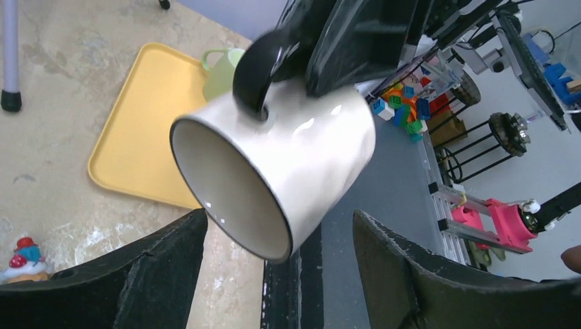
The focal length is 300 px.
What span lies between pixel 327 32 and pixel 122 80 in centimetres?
49.0

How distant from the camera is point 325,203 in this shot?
5.44 inches

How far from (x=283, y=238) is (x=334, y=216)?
18.30 inches

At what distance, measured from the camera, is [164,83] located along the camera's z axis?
526 millimetres

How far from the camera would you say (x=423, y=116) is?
0.893 m

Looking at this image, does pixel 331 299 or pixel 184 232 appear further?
pixel 331 299

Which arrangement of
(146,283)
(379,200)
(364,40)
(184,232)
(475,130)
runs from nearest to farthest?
(146,283) → (184,232) → (364,40) → (379,200) → (475,130)

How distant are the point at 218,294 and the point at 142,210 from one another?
16.1 centimetres

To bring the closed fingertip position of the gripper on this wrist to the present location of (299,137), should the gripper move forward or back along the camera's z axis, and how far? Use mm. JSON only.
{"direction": "back", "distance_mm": 22}

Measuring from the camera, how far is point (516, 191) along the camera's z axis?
2142 millimetres

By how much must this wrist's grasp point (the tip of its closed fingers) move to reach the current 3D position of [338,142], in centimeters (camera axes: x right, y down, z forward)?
(2.9, -3.6, -0.7)

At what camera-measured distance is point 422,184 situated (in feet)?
2.775

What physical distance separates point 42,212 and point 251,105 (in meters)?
0.384

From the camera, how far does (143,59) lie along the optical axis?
0.527 m

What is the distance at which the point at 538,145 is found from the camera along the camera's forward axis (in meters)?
2.080

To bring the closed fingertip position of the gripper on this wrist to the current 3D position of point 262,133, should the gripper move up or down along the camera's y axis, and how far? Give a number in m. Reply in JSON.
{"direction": "up", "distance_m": 0.037}

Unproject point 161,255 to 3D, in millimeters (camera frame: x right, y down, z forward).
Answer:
(-43, 28, 94)

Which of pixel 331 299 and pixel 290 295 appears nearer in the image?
pixel 290 295

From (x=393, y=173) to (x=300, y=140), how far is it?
2.334 feet

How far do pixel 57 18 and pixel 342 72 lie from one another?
570 mm

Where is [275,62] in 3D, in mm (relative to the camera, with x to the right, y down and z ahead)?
(-7, -37, 105)

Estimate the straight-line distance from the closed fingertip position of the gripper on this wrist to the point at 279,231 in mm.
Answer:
12

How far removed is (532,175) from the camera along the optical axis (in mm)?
2079

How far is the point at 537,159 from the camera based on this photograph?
6.793 feet

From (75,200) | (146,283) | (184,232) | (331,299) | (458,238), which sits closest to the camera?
(146,283)

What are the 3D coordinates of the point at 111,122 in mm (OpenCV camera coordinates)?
(-279, -68, 443)
